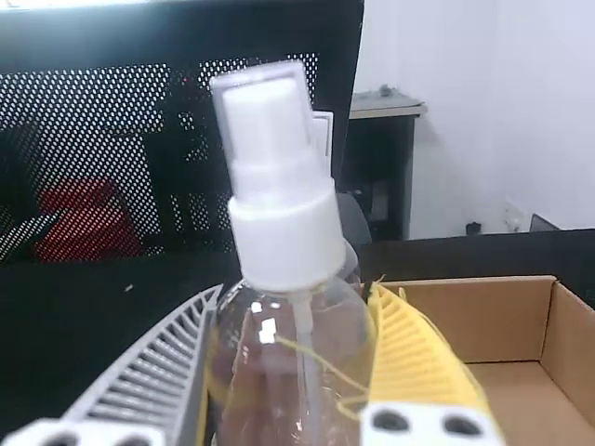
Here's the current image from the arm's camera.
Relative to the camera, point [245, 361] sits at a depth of 9.8 centimetres.
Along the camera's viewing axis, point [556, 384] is 23.3 centimetres out.
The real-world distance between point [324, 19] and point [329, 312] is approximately 26.7 centimetres.
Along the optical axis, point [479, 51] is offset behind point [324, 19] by 112.8 centimetres.
